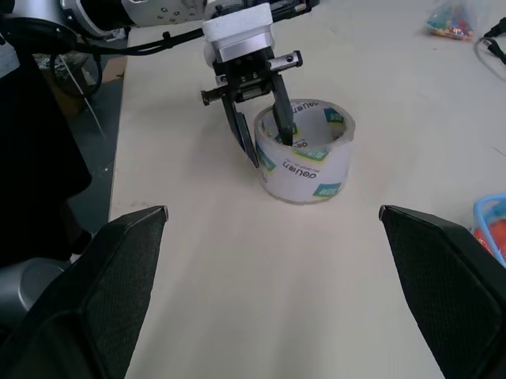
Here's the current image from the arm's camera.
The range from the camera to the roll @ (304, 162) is 246 millimeters.
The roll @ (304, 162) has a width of 78 millimeters.
